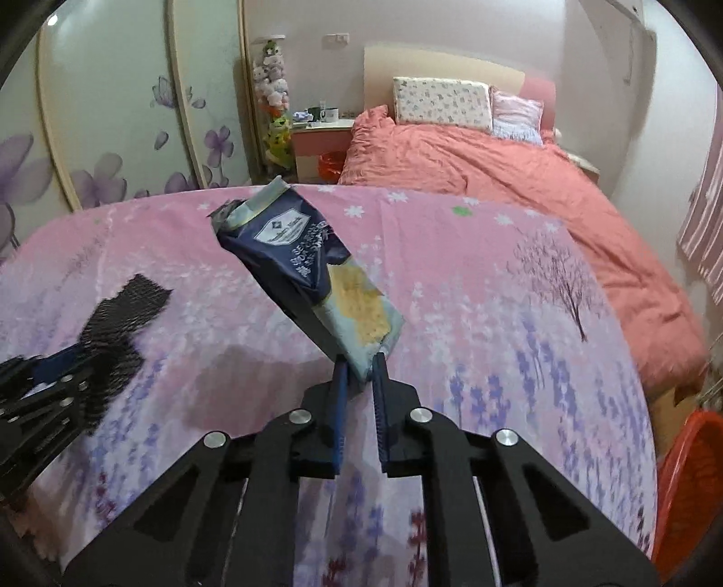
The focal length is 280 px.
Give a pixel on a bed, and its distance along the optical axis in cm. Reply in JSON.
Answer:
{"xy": [497, 181], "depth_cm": 96.8}

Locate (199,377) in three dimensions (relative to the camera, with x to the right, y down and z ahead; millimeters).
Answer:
(-99, 51, 145)

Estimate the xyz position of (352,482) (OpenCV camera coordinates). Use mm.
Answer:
(-4, 89, 111)

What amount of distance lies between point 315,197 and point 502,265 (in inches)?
8.02

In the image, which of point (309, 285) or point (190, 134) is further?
point (190, 134)

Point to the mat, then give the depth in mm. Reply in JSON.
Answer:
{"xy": [122, 316], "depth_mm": 174}

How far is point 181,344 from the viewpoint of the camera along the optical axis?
161 millimetres

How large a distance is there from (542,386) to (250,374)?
179 mm

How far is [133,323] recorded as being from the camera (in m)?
0.170

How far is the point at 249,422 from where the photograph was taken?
0.129 m

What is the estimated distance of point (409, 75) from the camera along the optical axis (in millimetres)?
1405

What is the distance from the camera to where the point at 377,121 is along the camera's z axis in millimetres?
1387

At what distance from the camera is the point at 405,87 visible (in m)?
1.384

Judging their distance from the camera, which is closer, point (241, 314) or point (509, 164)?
point (241, 314)

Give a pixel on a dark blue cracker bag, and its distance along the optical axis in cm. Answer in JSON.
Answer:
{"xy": [298, 257], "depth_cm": 10.2}

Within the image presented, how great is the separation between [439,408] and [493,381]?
38 mm

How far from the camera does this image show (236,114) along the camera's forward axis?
1.492 m

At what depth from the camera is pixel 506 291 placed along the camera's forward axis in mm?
197

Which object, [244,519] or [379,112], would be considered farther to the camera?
[379,112]

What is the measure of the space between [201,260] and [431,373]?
210mm

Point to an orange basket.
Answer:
(686, 473)
